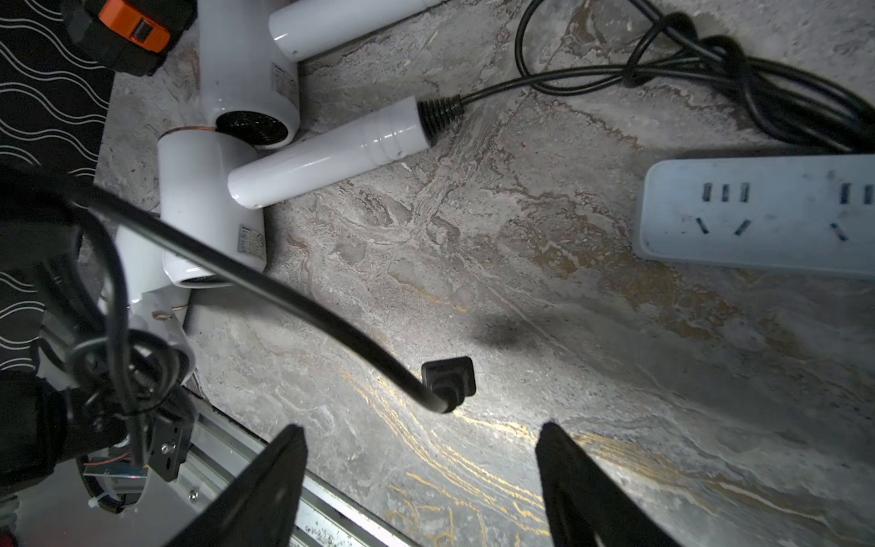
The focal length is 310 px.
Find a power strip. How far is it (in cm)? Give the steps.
Location: (773, 213)
Edges: (754, 157), (754, 268)
Size in the image = 268 − 157 = 111 px
Real size ≈ 4.6 cm
Depth = focal length × real size ÷ size in the image = 310 × 4.6 ÷ 111 = 12.8 cm
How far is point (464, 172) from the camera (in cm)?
22.1
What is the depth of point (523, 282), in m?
0.197
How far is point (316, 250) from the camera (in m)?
0.268
